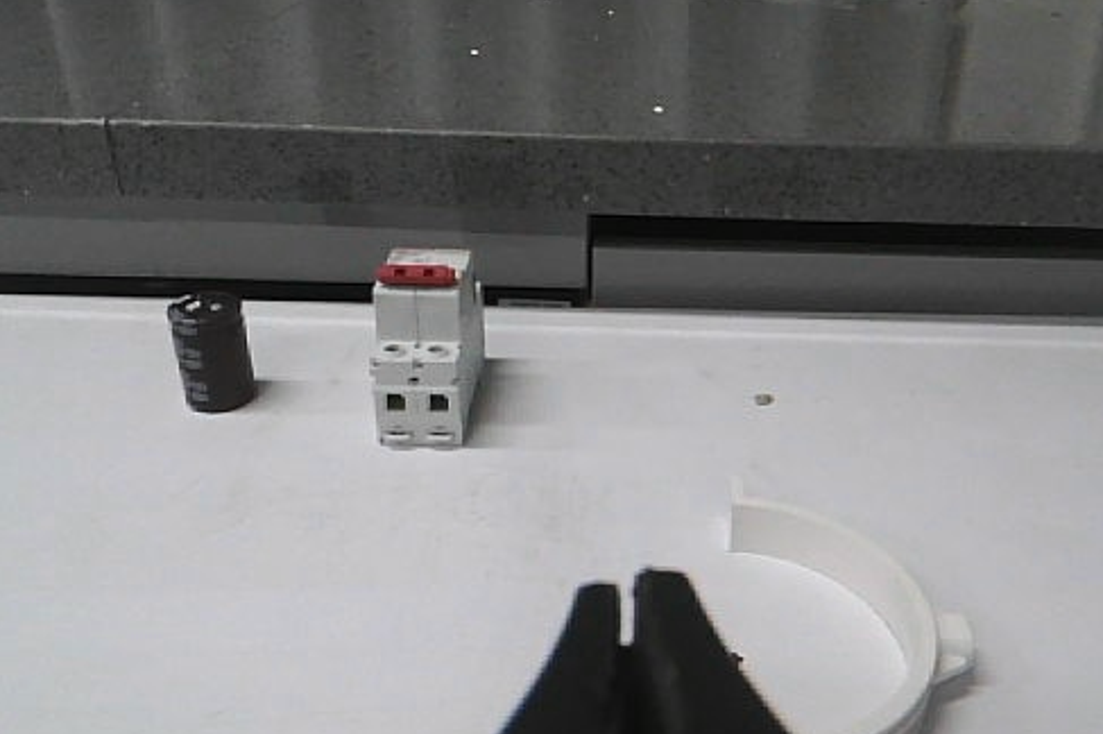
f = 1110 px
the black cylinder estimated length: 5 centimeters
